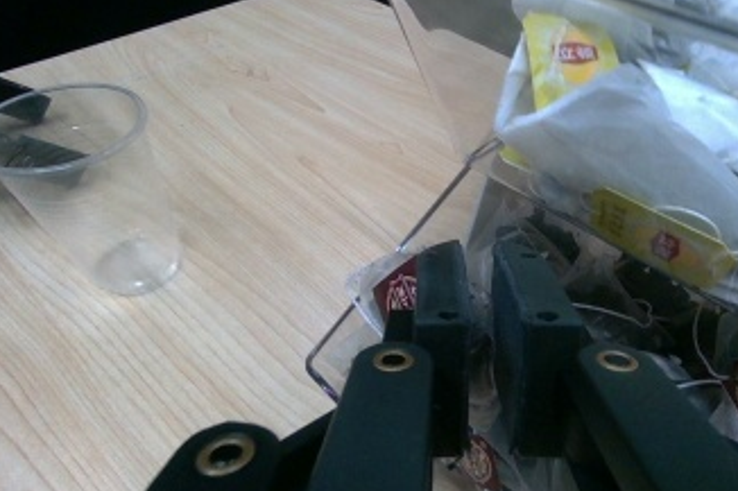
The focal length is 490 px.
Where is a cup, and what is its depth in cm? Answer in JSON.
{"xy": [59, 141], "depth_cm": 24.4}
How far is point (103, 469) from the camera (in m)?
0.209
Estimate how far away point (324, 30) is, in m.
0.498
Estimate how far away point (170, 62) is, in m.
0.440
